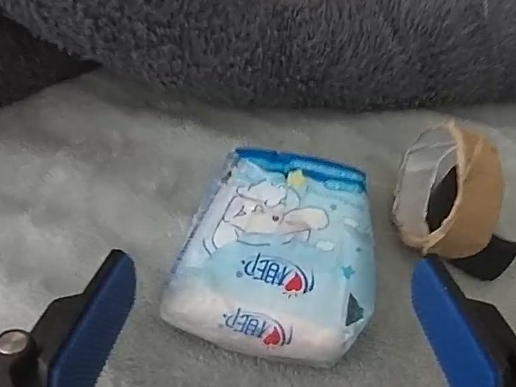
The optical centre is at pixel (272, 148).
**Give the blue-and-white tissue pack's coordinates in the camera frame, in mm, with axes x right, y down, z forward.**
(0, 36, 118)

